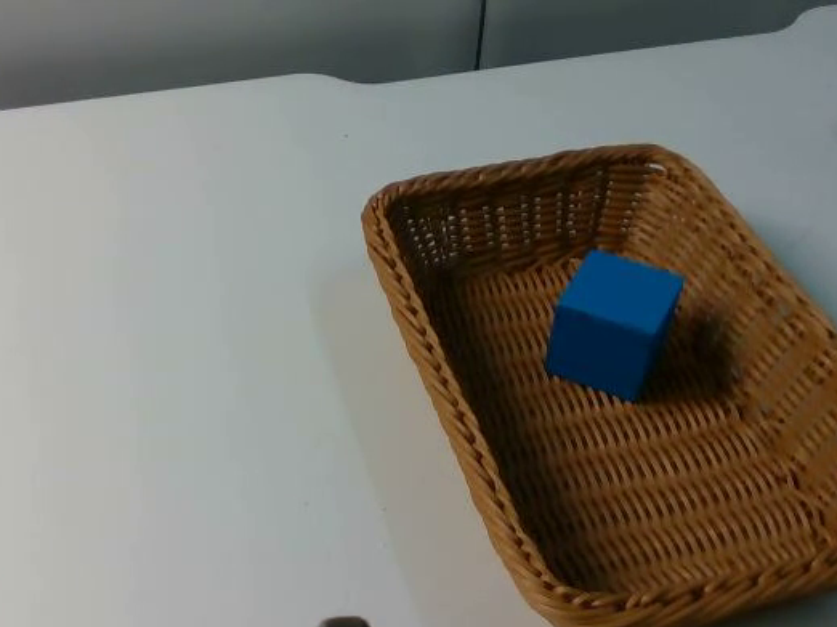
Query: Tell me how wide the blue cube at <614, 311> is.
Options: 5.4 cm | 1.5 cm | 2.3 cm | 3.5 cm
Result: 5.4 cm
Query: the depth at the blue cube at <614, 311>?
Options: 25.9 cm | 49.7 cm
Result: 49.7 cm
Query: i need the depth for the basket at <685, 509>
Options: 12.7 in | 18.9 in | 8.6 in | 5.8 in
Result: 18.9 in
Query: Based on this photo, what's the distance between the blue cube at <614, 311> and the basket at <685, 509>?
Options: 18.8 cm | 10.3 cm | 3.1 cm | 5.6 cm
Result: 10.3 cm
